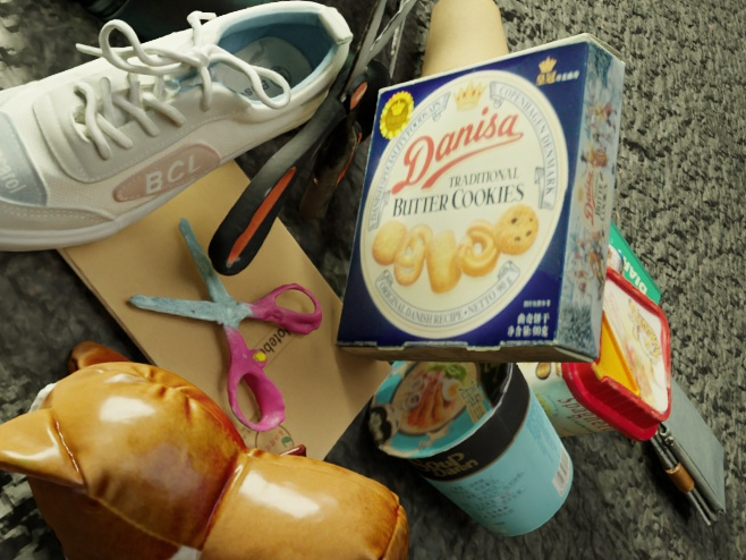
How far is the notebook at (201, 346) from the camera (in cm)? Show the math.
Edge pixels: (143, 217), (328, 454)
Real size across the line of sight ~ 17.9 cm
Size in the image = sqrt((328 - 143)**2 + (454 - 217)**2) = 301 px
Focal length ~ 1040 px
Distance = focal length * real size / size in the image = 1040 * 17.9 / 301 = 61.8 cm
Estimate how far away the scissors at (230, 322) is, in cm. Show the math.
Edge pixels: (127, 301), (285, 405)
Real size across the line of sight ~ 10.9 cm
Size in the image = sqrt((285 - 127)**2 + (405 - 301)**2) = 189 px
Distance = focal length * real size / size in the image = 1040 * 10.9 / 189 = 60.0 cm
